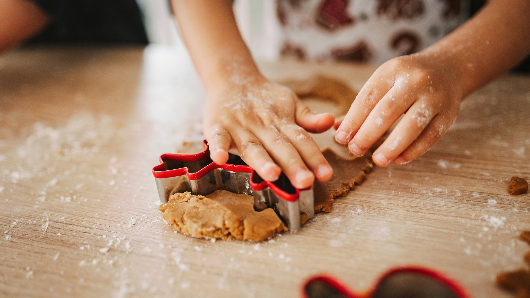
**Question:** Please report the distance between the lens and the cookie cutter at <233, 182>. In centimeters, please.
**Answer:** 22.8cm.

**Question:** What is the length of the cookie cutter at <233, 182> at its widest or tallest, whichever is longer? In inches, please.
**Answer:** 3.7in.

